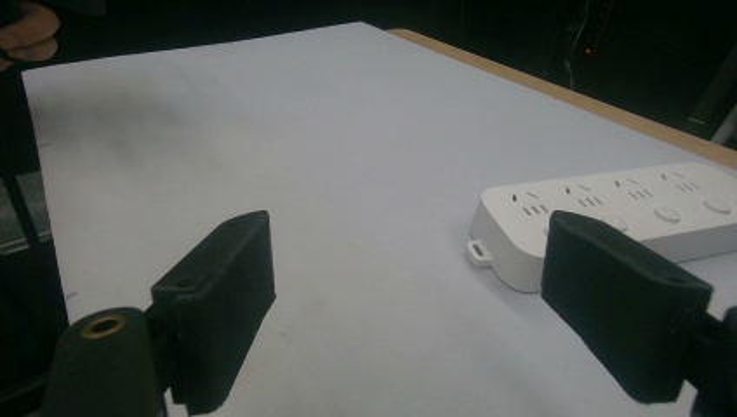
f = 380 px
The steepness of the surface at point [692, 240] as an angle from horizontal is 83°.
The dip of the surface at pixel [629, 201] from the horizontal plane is 1°.
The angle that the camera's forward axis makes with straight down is 50°.
